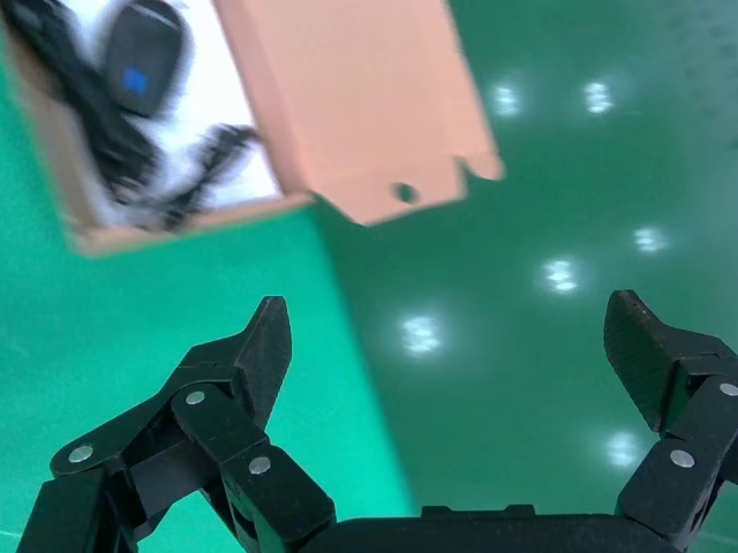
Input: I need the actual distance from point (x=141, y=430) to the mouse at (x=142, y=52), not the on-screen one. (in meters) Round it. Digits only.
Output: 0.44
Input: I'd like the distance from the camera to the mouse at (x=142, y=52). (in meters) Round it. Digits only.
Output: 0.44
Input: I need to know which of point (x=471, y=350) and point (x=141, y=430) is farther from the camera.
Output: point (x=471, y=350)
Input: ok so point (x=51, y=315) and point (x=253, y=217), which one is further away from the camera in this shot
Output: point (x=253, y=217)
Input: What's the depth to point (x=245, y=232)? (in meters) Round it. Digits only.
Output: 0.47
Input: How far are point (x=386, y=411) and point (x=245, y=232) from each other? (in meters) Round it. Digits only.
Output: 0.22
